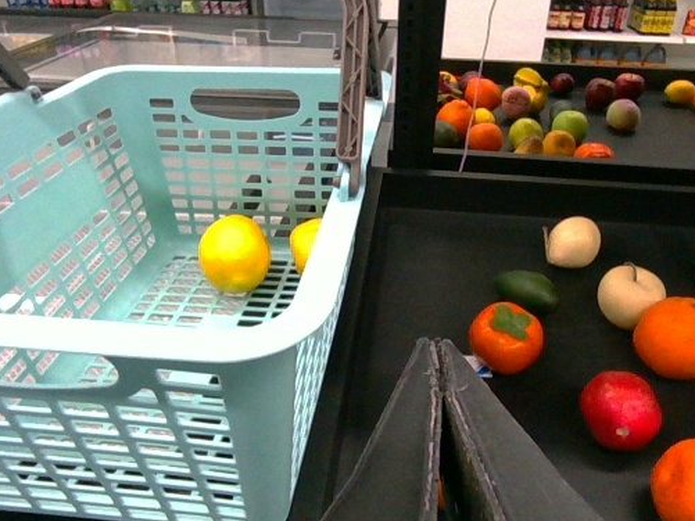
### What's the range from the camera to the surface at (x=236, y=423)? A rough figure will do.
0.25 m.

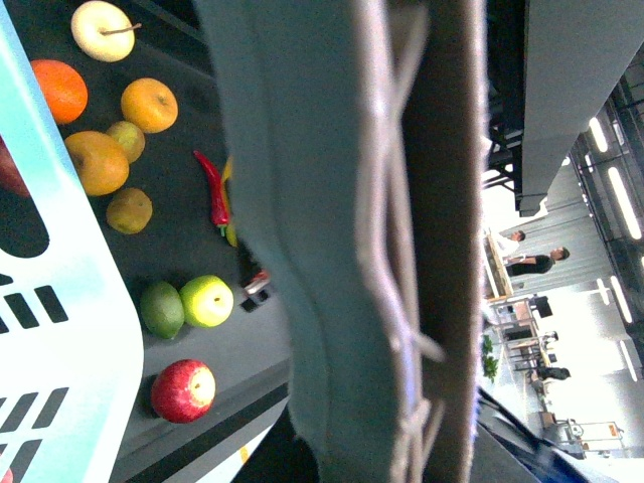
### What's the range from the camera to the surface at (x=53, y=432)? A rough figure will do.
0.19 m.

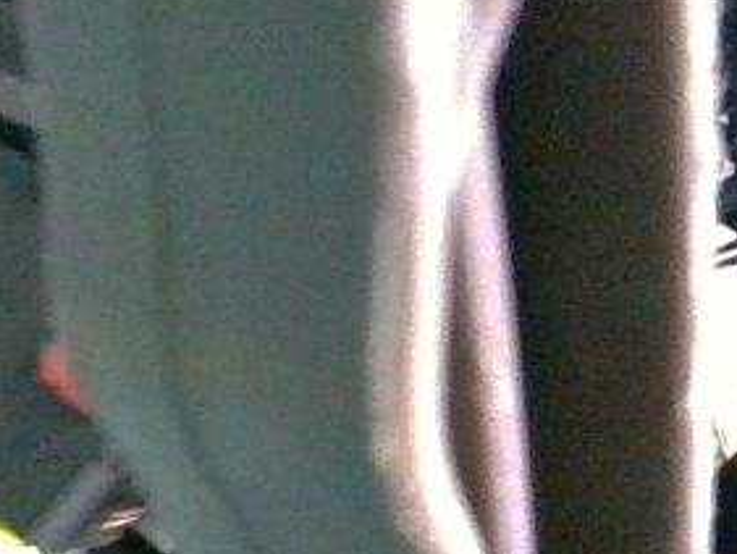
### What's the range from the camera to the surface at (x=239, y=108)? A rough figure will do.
0.05 m.

